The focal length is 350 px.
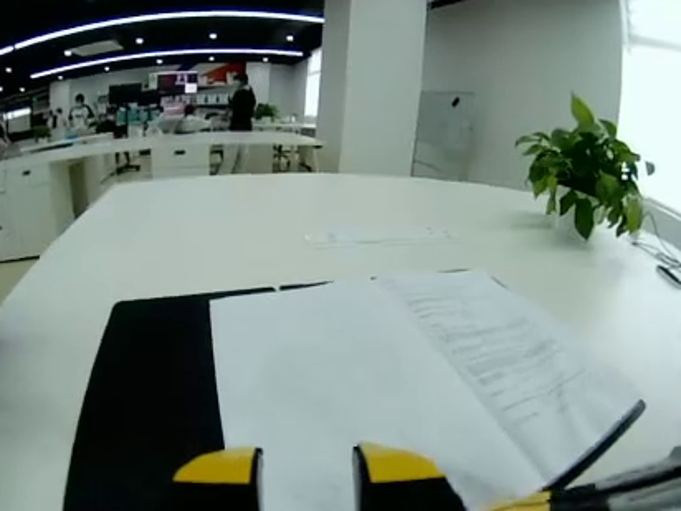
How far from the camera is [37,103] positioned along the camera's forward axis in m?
4.210

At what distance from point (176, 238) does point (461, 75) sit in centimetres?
355.9

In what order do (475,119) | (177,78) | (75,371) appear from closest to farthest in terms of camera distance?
1. (75,371)
2. (475,119)
3. (177,78)

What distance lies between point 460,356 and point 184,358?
23.8 cm

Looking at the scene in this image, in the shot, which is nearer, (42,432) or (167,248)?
(42,432)

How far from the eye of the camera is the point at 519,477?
16.9 cm

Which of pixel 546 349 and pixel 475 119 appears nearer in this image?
pixel 546 349

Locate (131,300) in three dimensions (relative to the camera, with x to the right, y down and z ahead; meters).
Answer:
(-0.228, 0.045, 0.330)

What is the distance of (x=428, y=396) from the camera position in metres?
0.240

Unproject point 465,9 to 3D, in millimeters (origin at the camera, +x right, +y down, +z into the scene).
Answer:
(1411, -2698, 2915)

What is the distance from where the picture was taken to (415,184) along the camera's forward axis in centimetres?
110.5

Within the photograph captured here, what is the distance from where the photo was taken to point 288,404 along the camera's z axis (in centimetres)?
22.7

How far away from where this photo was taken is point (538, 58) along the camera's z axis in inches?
89.35

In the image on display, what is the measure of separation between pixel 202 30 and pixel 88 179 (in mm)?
4241

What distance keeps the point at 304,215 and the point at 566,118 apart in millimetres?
2562

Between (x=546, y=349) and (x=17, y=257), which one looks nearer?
(x=546, y=349)

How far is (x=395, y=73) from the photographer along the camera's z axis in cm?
269.8

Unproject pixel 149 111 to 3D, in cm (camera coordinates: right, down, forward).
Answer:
(-276.7, -222.7, 431.9)

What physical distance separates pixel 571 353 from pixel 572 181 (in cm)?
61.7

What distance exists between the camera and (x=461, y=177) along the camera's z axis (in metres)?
3.276

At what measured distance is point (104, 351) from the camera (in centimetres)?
24.9

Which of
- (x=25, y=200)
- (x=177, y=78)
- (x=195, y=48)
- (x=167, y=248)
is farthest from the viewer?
(x=195, y=48)

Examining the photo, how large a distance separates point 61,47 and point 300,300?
21.804 feet
